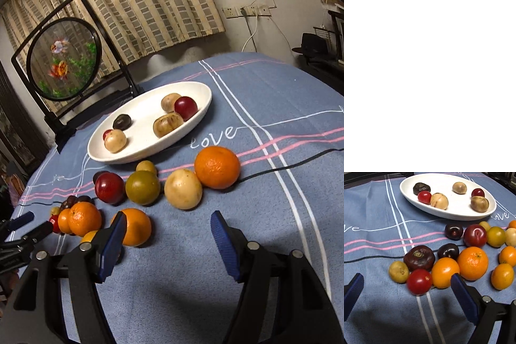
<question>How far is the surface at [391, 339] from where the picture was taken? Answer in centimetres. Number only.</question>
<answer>11.0</answer>
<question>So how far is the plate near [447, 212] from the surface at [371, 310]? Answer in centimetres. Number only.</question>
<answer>18.7</answer>
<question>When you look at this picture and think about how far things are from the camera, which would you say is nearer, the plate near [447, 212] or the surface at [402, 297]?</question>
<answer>surface at [402, 297]</answer>
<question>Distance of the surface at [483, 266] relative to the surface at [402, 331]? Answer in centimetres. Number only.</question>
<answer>12.4</answer>
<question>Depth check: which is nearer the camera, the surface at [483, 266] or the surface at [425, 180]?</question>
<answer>surface at [483, 266]</answer>
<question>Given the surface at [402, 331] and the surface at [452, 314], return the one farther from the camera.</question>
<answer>surface at [452, 314]</answer>
